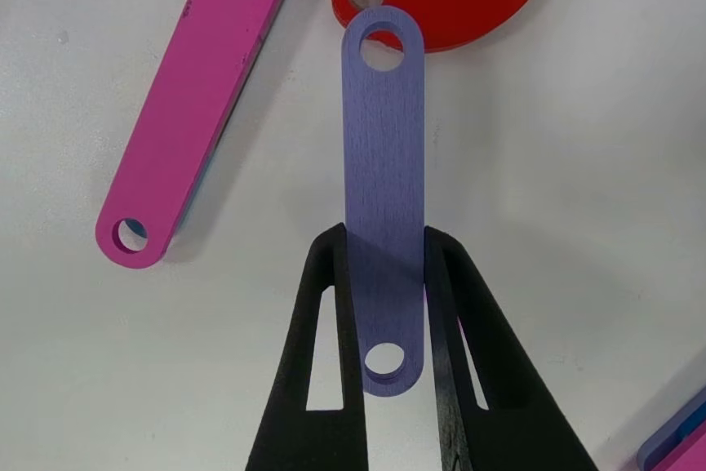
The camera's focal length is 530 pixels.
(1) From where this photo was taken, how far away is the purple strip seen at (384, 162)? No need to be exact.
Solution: 118 mm
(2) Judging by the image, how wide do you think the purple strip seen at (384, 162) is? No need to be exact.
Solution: 18 mm
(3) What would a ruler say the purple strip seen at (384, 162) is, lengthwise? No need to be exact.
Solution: 89 mm
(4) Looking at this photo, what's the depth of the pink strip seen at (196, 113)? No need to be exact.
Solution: 136 mm
